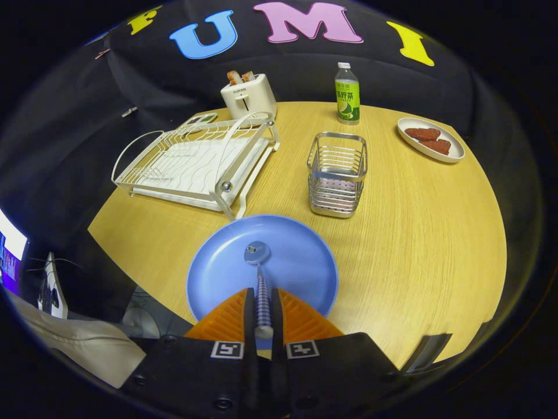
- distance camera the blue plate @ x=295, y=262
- 235 mm from the camera.
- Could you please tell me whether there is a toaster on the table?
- Yes, there is.
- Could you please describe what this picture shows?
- A gripper reaches over a blue plate on a wooden table that also holds a white dish rack, a toaster, a metal wire basket, a bottle and a white plate of brown food, with colourful letters on a dark backdrop behind.
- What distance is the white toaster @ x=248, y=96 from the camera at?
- Maybe 407 mm.
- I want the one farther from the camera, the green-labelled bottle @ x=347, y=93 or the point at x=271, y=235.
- The green-labelled bottle @ x=347, y=93 is the more distant one.
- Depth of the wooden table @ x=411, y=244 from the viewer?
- About 218 mm.
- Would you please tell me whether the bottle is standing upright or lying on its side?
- The bottle is standing upright.
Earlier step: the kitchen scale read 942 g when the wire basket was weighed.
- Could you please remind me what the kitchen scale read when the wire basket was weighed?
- It read 942 g.
